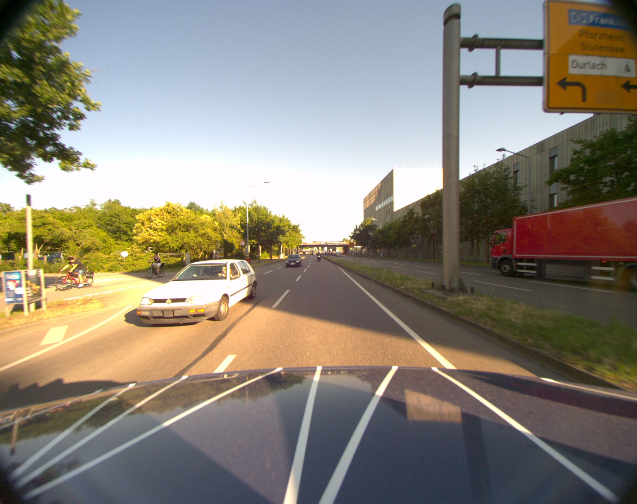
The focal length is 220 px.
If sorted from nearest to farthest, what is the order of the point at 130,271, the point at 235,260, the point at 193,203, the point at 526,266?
the point at 526,266, the point at 130,271, the point at 235,260, the point at 193,203

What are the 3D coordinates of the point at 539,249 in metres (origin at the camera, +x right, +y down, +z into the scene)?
(11.00, -0.25, 11.20)

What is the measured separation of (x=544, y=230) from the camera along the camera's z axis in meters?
11.0

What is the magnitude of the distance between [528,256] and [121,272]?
32546 millimetres

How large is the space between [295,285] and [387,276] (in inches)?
182

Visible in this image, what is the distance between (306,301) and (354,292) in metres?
2.27

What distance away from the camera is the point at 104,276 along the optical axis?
62.4ft

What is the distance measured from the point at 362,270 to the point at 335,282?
4.47m

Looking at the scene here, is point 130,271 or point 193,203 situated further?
point 193,203

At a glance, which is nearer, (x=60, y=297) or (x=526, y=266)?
(x=60, y=297)

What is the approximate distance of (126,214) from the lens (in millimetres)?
69901

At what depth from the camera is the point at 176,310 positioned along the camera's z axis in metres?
4.51

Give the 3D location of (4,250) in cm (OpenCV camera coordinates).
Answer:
(-3275, -41, 2321)

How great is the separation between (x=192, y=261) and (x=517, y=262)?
34007 millimetres

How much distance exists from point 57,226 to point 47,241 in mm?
1950

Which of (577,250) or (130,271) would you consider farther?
(130,271)

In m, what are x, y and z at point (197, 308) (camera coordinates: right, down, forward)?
(-2.60, 1.15, 4.75)

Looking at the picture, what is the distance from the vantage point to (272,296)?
869cm

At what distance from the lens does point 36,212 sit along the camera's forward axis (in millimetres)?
23895

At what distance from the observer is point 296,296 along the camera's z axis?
861cm

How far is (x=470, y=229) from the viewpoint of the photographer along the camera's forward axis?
24435 mm

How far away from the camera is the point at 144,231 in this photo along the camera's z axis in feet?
93.2

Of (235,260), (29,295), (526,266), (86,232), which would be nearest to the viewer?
(29,295)
